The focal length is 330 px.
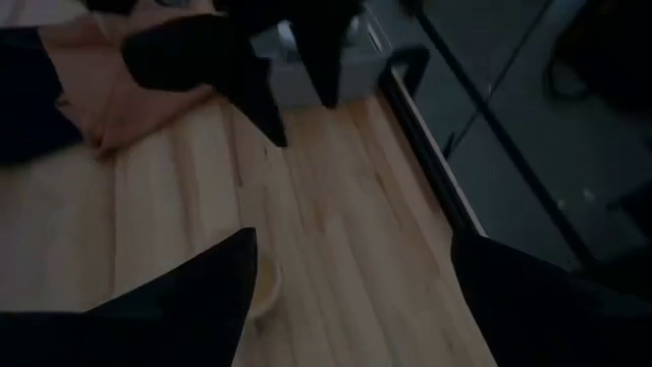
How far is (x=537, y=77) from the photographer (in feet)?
6.704

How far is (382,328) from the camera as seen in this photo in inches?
13.76

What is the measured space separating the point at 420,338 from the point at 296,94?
1.140 feet

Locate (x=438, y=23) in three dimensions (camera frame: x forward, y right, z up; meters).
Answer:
(2.229, 0.745, 1.102)

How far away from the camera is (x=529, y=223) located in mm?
1491

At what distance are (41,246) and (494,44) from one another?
2.525 m

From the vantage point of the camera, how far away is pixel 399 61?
0.536 m

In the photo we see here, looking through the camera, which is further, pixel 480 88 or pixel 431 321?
pixel 480 88

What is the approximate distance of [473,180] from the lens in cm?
158.1

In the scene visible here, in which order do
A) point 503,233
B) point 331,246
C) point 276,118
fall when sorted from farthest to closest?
point 503,233 → point 331,246 → point 276,118

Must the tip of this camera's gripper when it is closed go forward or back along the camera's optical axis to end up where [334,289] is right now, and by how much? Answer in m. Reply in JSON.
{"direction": "forward", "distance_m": 0.257}

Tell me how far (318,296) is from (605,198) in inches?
73.70

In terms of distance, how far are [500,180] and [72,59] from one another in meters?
1.666

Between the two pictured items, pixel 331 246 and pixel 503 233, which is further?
pixel 503 233

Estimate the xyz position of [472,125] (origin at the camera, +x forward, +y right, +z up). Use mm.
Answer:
(1773, 772, 324)

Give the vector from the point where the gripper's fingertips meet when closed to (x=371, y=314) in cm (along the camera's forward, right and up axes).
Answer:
(24.7, 3.5, -12.0)

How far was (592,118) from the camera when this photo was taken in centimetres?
190.6

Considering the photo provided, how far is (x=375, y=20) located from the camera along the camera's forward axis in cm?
49.6

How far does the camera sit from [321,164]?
17.73 inches

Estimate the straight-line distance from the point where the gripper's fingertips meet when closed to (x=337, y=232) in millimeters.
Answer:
294

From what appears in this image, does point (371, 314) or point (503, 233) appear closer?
point (371, 314)

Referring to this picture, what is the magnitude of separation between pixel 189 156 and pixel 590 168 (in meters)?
2.009

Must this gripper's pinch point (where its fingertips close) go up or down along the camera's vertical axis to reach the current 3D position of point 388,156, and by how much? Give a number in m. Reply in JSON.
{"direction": "up", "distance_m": 0.060}

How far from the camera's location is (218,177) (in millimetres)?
421

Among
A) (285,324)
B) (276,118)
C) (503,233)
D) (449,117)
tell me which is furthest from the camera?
(449,117)

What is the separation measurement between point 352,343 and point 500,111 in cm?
187.9

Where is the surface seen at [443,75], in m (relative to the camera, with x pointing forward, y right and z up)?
(1.960, 0.683, 0.656)
